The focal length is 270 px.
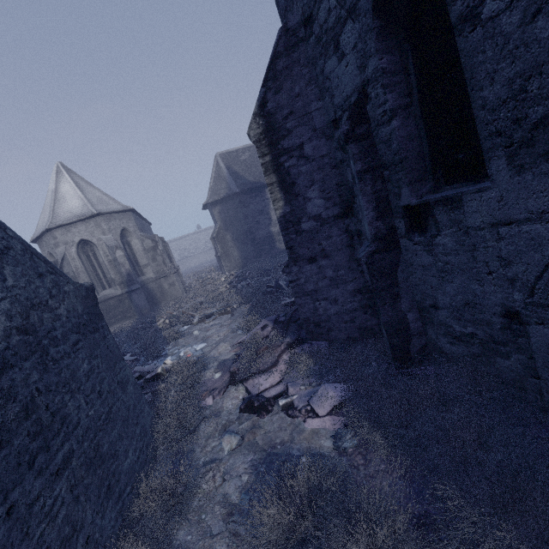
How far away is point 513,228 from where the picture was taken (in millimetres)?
2711

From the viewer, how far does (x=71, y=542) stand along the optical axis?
8.68 ft

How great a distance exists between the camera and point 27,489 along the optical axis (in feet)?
8.00

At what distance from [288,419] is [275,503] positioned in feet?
5.41

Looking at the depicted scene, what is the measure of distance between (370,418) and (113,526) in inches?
132

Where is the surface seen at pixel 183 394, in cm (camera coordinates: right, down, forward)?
(-201, 263, 604)

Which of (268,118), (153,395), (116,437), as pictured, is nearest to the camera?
(116,437)

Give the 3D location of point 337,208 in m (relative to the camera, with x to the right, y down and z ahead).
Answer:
(1.19, -1.24, 5.18)

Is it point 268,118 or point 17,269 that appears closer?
point 17,269

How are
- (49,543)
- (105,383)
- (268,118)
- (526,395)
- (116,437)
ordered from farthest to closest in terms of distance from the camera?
(268,118) → (105,383) → (116,437) → (526,395) → (49,543)

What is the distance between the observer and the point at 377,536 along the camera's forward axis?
241cm

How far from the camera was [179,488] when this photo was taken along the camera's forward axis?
3639mm

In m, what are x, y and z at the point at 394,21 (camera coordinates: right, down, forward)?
(1.47, -3.11, 3.37)

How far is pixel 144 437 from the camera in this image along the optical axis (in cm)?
472

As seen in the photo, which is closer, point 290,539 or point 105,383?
point 290,539

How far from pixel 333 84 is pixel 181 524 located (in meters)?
6.39

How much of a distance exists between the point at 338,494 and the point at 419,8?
5.28 meters

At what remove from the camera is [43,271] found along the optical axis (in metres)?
3.86

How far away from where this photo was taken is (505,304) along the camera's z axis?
10.0ft

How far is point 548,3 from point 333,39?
268 centimetres

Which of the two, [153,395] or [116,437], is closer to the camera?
[116,437]

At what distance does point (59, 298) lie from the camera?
400cm

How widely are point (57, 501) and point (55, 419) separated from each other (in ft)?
2.57
